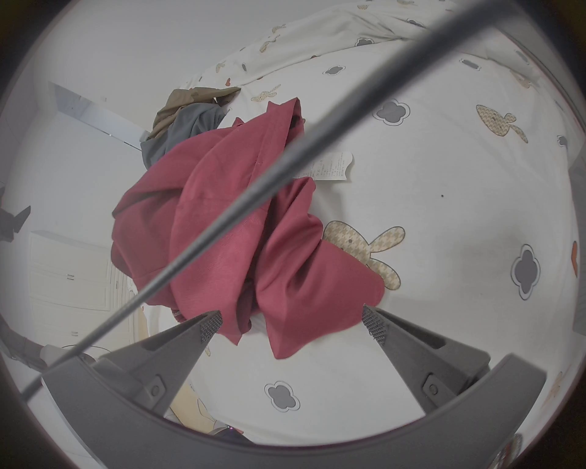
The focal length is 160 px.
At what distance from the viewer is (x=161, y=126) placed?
0.34m

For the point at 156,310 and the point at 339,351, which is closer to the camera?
the point at 339,351

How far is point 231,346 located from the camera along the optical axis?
0.18 metres

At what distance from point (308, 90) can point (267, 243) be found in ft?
1.02

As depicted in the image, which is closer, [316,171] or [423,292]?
[423,292]

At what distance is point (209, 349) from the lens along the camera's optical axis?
0.668 ft

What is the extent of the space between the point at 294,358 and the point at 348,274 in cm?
11.1

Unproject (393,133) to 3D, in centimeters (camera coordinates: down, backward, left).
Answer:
(-11.6, -14.3, -11.6)

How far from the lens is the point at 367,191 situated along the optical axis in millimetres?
147

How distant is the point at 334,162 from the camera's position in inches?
6.81

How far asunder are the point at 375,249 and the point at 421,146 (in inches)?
4.88

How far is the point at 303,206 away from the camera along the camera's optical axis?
0.405 feet

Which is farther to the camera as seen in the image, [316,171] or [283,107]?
[316,171]

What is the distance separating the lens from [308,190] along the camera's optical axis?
12.9cm

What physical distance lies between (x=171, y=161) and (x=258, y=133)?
8.8 cm

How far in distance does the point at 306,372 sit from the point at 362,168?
222mm

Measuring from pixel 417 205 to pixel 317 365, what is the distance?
0.18 m

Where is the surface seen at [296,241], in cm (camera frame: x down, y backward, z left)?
(0.5, -12.2, -0.3)

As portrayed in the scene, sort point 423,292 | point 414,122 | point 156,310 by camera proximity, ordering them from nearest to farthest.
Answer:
1. point 423,292
2. point 414,122
3. point 156,310

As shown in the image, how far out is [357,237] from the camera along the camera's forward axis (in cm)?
14.3

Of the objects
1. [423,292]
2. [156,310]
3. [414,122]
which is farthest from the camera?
[156,310]

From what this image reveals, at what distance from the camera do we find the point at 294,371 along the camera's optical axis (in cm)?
13.6

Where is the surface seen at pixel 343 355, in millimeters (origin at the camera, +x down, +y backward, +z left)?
(111, -120, -47)
